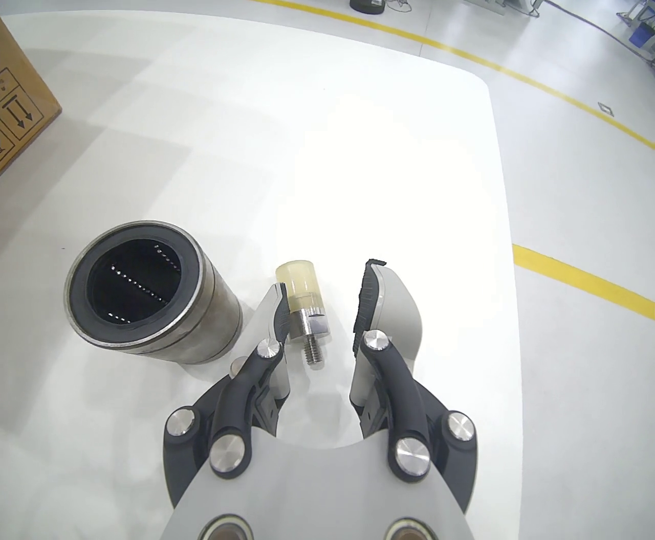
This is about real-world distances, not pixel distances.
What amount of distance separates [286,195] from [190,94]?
0.157 metres

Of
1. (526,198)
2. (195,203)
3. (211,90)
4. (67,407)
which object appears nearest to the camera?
(67,407)

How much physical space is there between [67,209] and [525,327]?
1.211m

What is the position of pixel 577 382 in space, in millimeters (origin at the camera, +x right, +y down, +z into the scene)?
(907, 391, 850)

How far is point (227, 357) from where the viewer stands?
0.148m

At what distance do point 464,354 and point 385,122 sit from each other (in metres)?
0.222

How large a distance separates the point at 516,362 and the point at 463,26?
2708 mm

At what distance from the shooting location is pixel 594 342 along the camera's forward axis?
91.1cm

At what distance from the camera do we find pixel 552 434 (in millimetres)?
778

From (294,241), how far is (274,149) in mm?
95

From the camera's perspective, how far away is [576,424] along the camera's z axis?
2.617ft

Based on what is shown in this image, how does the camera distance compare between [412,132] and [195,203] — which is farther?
[412,132]

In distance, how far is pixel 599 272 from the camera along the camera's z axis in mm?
1008

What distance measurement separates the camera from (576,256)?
1.019 metres

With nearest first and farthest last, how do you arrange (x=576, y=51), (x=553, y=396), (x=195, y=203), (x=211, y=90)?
1. (x=195, y=203)
2. (x=211, y=90)
3. (x=553, y=396)
4. (x=576, y=51)

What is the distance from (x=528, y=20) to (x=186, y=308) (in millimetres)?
3689

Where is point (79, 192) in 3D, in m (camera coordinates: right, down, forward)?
(-0.188, -0.062, 0.180)

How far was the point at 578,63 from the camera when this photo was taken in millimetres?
1799

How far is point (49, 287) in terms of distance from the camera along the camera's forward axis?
0.152 metres

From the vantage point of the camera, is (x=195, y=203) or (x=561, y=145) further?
(x=561, y=145)

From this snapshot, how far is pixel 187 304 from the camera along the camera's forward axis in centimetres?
8.9

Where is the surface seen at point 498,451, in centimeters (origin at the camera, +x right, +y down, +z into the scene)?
(10.3, 10.6, 14.4)

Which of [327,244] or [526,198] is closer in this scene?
[327,244]
